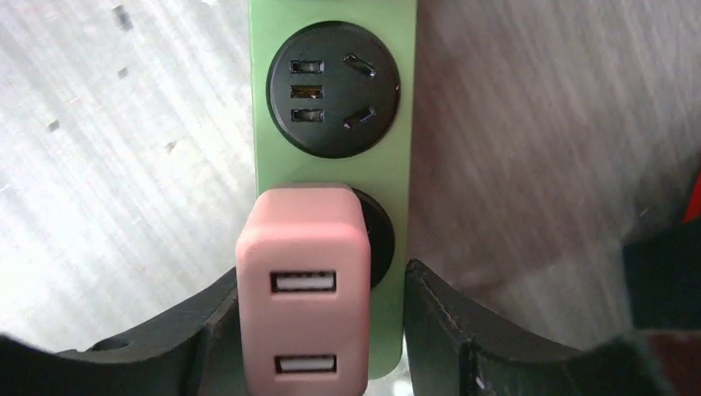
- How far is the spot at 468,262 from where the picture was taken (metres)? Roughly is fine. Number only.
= 0.17
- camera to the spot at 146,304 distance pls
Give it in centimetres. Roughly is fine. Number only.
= 18
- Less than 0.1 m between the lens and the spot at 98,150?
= no
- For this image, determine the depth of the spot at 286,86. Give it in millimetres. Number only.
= 115
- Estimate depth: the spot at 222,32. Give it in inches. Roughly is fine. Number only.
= 6
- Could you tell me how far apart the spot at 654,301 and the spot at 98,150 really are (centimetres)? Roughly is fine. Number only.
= 22
